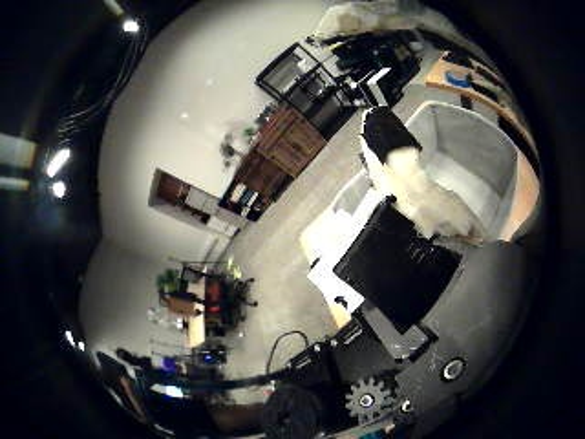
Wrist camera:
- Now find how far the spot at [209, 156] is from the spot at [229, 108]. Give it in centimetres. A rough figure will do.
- 81 cm.
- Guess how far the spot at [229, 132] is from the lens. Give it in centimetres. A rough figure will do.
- 181 cm.
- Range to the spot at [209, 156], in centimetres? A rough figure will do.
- 191 cm.
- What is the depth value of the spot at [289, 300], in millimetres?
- 1360 mm.
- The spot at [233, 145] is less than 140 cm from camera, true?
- No.
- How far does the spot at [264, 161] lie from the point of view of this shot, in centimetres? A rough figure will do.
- 207 cm.
